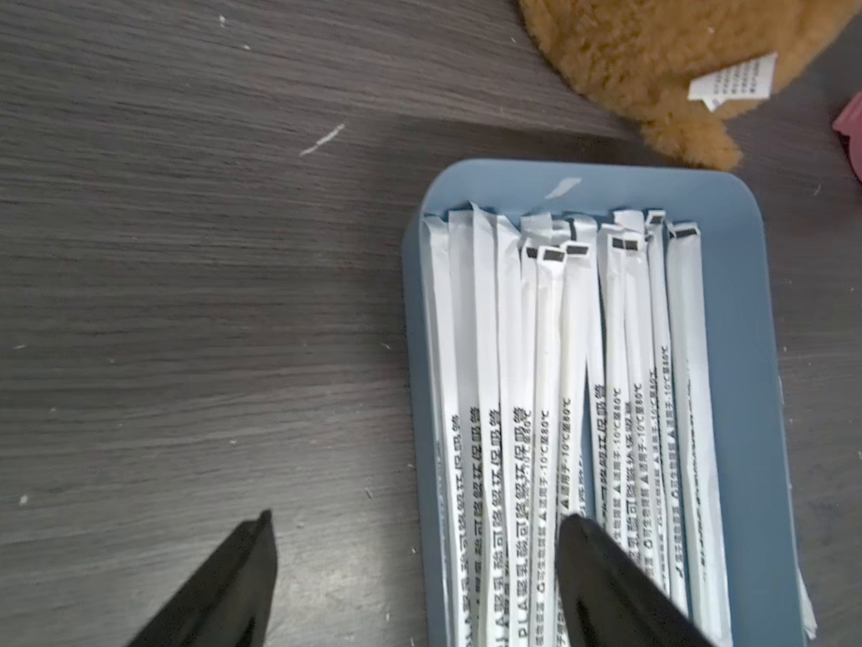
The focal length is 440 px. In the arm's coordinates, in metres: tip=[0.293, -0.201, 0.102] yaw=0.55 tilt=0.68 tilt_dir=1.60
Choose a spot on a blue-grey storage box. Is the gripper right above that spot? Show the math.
Blue-grey storage box: at (507, 186)
Spot straight below the gripper: (326, 457)
Error right in the picture ~ 0.069 m
Error up in the picture ~ 0.105 m
Picture right, in the arm's axes = (cos(yaw), sin(yaw)) = (cos(0.55), sin(0.55)) = (0.853, 0.523)
Picture up, in the arm's axes = (-sin(yaw), cos(yaw)) = (-0.523, 0.853)
Move = error right * picture right + error up * picture up = 0.069 * (0.853, 0.523) + 0.105 * (-0.523, 0.853) = (0.004, 0.126) m
New position = tip + move = (0.293, -0.201) + (0.004, 0.126) = (0.297, -0.075) m
Distance to move = sqrt(0.004**2 + 0.126**2) = 0.126 m
Lined up (within 0.02 m)? 0.126 >= 0.02, so no
